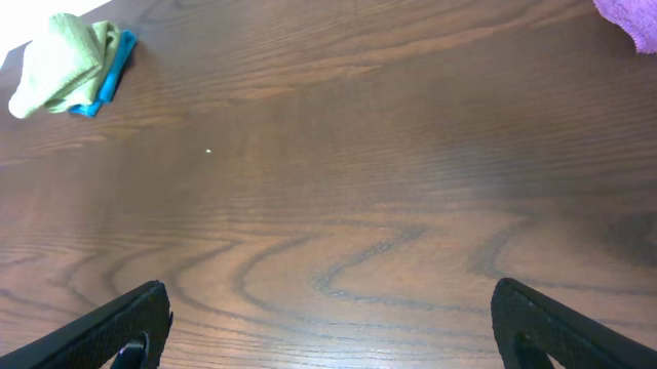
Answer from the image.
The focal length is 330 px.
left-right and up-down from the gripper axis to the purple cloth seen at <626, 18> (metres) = right 0.235, up 0.081
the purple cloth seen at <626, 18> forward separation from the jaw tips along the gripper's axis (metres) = 0.220
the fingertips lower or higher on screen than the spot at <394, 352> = higher
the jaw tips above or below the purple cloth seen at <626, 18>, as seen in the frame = below
